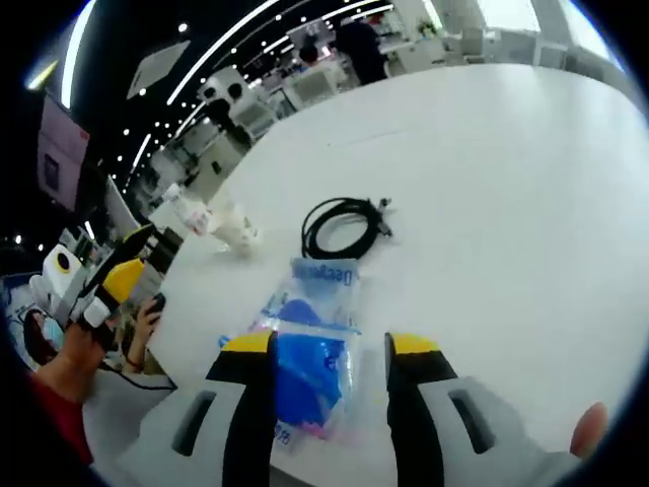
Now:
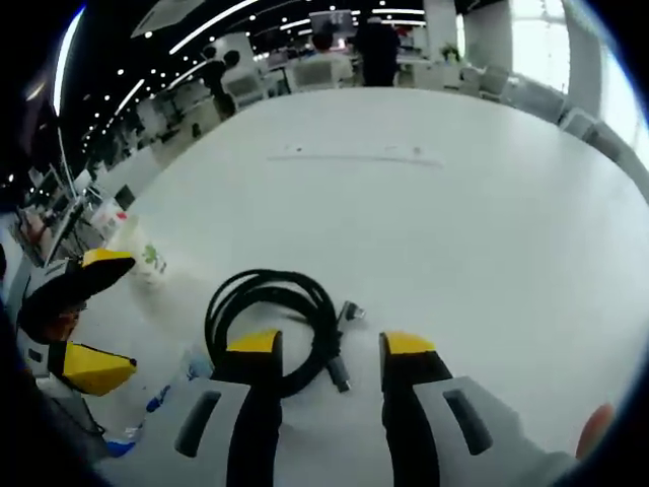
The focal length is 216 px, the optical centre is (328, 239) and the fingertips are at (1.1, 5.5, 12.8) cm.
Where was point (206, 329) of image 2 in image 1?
[301, 244]
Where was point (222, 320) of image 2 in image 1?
[312, 233]
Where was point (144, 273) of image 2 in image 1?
[243, 237]
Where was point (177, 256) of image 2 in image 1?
[263, 226]
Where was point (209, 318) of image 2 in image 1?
[304, 234]
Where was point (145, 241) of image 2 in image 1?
[243, 216]
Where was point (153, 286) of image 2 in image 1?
[249, 248]
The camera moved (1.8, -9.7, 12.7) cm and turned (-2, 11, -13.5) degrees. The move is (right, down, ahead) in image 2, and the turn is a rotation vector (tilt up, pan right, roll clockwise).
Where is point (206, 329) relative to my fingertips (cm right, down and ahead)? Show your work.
In image 1: (301, 244)
Lens distortion: too large to triangulate
Estimated depth ~ 15.3 cm
Right of the camera ~ -10.6 cm
Down from the camera ~ 7.7 cm
From the fingertips = (right, down, depth) - fingertips = (-10.6, 7.7, 15.3) - (1.1, 5.5, 12.8) = (-11.7, 2.2, 2.5) cm
Would the fingertips close on that exact spot? no
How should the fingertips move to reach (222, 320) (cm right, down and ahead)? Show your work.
In image 1: (312, 233)
Lens distortion: too large to triangulate
Estimated depth ~ 15.3 cm
Right of the camera ~ -8.7 cm
Down from the camera ~ 6.6 cm
From the fingertips = (right, down, depth) - fingertips = (-8.7, 6.6, 15.3) - (1.1, 5.5, 12.8) = (-9.8, 1.1, 2.5) cm
Would the fingertips close on that exact spot? no
